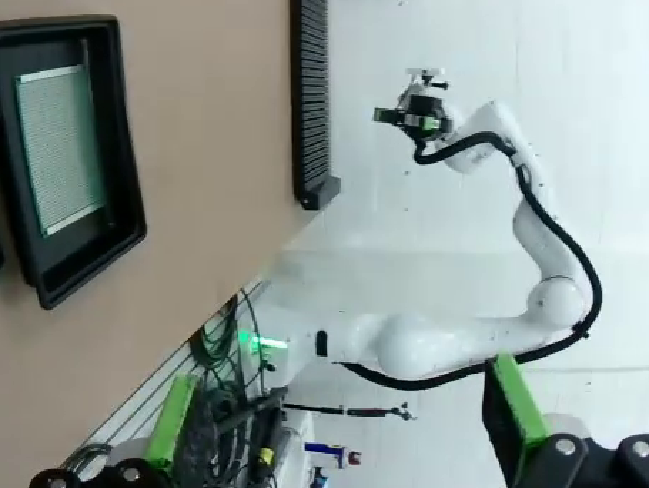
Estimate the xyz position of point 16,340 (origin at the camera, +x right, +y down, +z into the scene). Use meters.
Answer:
(-0.218, 0.070, 0.316)

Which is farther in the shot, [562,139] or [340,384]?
[340,384]

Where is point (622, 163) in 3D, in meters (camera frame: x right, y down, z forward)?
(1.256, -0.332, 1.907)

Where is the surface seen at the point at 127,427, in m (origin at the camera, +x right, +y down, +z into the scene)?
(-0.288, 0.267, 0.684)

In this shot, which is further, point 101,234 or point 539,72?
point 539,72

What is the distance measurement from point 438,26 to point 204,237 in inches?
67.35

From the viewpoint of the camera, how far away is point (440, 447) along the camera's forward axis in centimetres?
244.4

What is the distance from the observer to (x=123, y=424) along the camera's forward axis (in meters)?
0.670

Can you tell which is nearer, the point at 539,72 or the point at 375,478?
the point at 539,72

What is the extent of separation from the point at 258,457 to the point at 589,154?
5.712ft

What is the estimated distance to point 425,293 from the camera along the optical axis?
210.3 cm

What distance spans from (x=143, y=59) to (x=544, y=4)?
6.262ft

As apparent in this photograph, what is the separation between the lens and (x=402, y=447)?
2.490 m

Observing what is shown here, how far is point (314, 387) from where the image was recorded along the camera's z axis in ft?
7.920

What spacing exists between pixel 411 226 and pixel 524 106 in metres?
0.693

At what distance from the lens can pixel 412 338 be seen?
100.4 centimetres

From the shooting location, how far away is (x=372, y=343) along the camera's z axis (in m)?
1.051

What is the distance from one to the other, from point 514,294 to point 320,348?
121.9 cm

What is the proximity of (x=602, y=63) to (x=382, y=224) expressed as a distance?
116.4 cm

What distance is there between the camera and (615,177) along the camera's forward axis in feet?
6.341

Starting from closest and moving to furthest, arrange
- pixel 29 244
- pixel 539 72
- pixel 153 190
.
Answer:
1. pixel 29 244
2. pixel 153 190
3. pixel 539 72

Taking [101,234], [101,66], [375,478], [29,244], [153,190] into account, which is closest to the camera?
[29,244]

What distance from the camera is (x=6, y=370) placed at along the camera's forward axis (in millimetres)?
304
